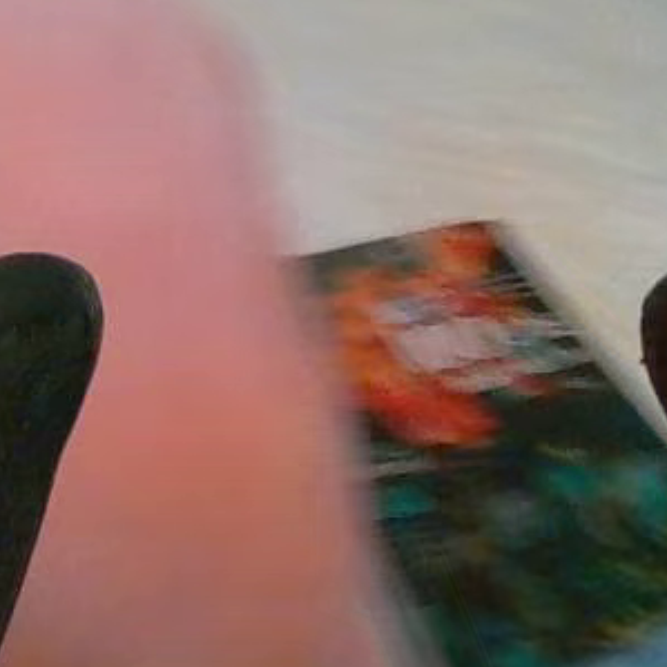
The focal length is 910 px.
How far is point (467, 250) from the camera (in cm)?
46.1
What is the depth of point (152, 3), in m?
0.358
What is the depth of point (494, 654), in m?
0.309
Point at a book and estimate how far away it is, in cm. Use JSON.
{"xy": [545, 527], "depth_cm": 34.6}
